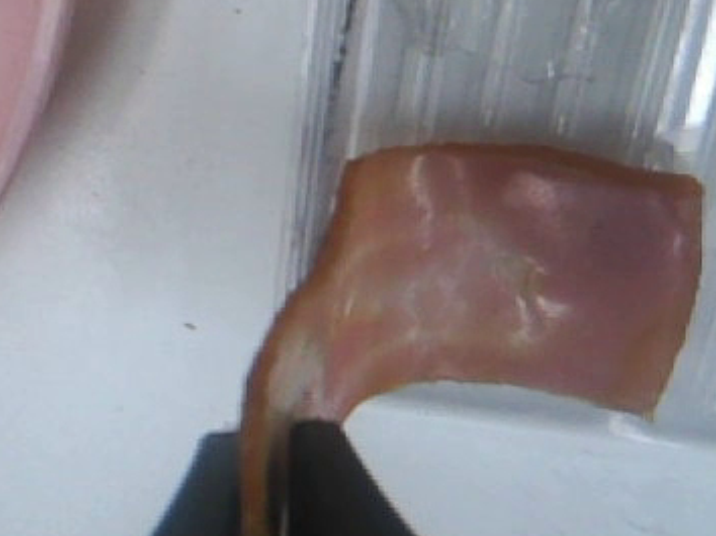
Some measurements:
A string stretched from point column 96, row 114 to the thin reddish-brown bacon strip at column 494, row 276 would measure 0.07 metres.
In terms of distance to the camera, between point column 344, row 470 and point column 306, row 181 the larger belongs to point column 306, row 181.
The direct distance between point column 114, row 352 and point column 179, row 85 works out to 0.05 metres.
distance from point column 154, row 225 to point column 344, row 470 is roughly 0.07 metres
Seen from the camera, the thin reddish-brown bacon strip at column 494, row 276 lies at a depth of 0.16 metres.
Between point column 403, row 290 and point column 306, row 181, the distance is 0.02 metres.
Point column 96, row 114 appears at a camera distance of 0.16 metres.
